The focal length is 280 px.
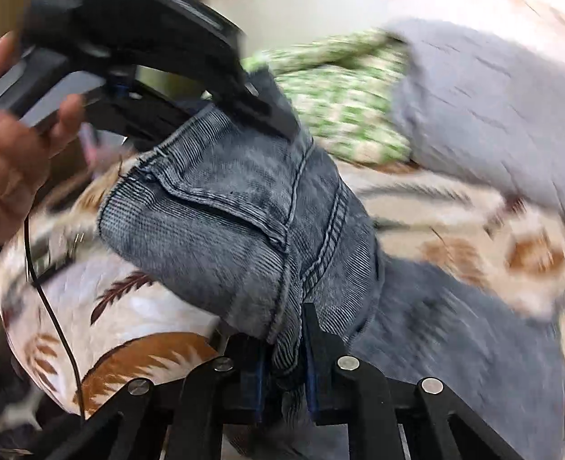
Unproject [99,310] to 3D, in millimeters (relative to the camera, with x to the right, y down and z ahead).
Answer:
(-197, 85, 243)

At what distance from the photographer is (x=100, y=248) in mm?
322

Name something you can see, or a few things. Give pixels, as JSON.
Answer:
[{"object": "bedspread", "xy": [524, 252]}]

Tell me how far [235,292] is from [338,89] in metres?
0.563

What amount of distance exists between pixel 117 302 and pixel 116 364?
74 mm

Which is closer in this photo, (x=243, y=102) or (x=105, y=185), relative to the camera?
(x=243, y=102)

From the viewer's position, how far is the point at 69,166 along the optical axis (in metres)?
0.597

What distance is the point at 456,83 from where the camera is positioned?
40.8 centimetres

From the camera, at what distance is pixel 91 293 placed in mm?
260

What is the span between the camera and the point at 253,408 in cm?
6.2

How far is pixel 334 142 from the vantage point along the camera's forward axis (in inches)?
20.72

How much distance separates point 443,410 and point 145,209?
0.102 m

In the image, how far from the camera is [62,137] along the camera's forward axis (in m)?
0.088

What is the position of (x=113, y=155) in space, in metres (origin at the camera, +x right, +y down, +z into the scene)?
(-0.415, -0.185, 0.576)

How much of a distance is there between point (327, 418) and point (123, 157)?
0.662m

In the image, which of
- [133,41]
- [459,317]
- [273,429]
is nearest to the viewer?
[133,41]

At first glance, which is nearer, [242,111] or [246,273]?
[246,273]

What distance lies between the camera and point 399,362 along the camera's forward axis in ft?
0.615
